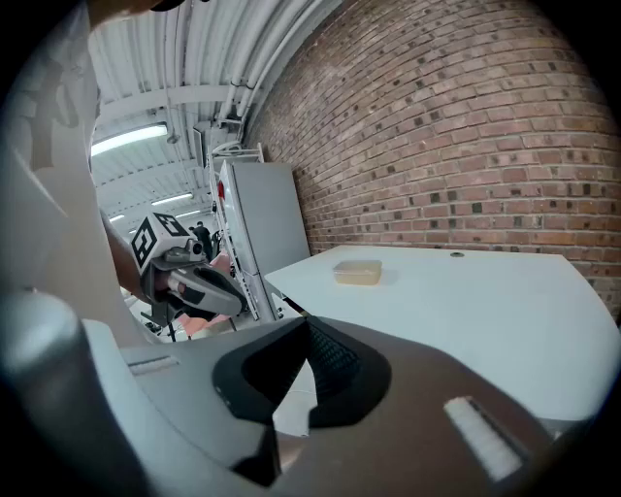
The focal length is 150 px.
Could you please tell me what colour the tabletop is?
The tabletop is white.
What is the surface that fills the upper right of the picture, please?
A brick wall
i need the depth for the container near (x=358, y=274)
I need it in millimeters. Leave out the unit.
444
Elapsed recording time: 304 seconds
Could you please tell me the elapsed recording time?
304 seconds
At what distance from the camera does the point at (x=324, y=306) appear, in millimeters? Leave out the unit.
395
What's the depth to the point at (x=253, y=201), in millimeters? Leave out the unit.
1006
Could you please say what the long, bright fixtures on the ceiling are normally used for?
Lighting the room
